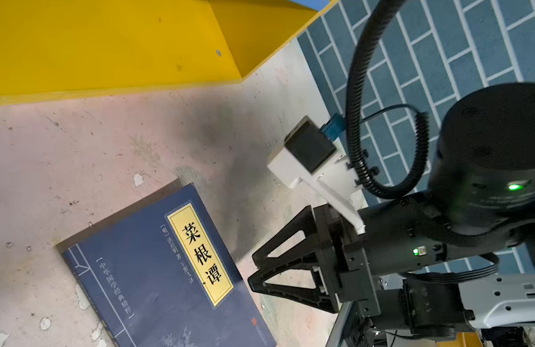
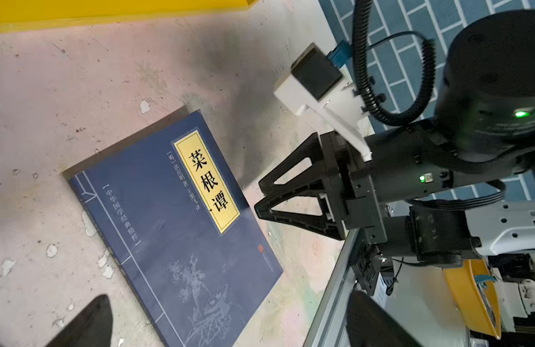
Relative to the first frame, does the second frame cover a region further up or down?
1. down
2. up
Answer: 1
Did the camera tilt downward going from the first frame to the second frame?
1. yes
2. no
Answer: 1
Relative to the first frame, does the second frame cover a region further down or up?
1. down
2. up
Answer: 1
